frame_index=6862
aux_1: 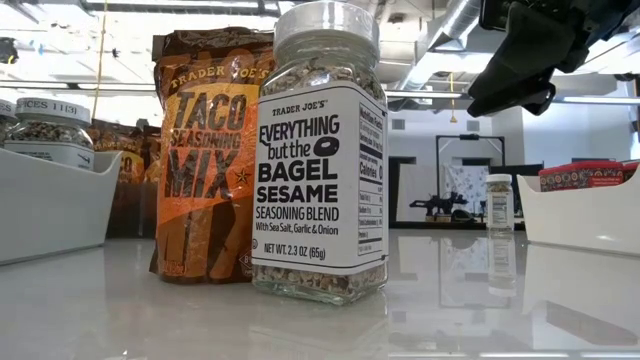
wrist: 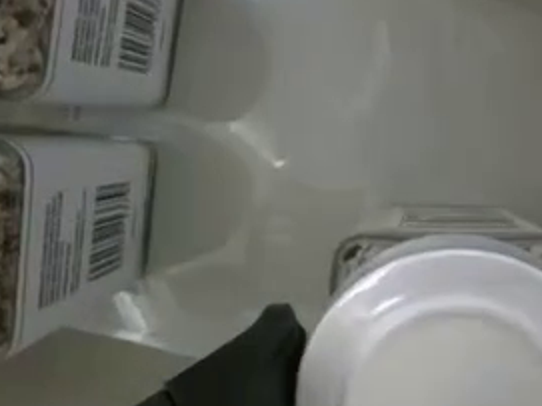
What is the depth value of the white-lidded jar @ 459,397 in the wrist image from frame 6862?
3.2 inches

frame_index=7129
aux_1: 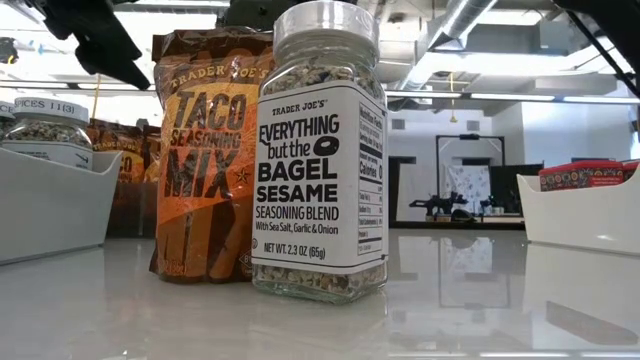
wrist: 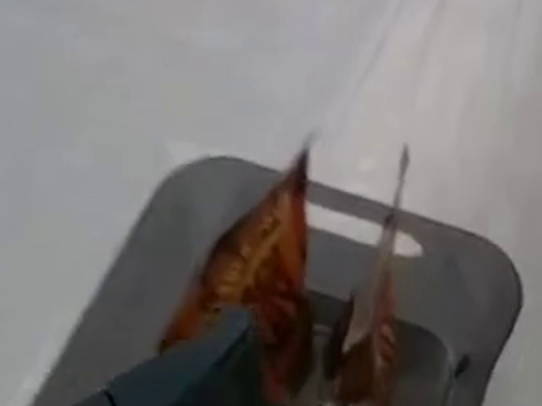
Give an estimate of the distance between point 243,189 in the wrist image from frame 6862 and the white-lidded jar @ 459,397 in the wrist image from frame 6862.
5.0 inches

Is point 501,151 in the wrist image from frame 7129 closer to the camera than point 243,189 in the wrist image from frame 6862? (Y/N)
N

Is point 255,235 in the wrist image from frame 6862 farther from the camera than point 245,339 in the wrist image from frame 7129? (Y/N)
Y

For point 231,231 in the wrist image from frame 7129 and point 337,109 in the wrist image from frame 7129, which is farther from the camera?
point 337,109 in the wrist image from frame 7129

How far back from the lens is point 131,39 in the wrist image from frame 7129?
15.9 inches

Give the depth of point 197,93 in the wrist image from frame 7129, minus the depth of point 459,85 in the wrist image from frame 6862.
7.5 inches

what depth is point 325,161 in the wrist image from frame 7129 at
13.9 inches

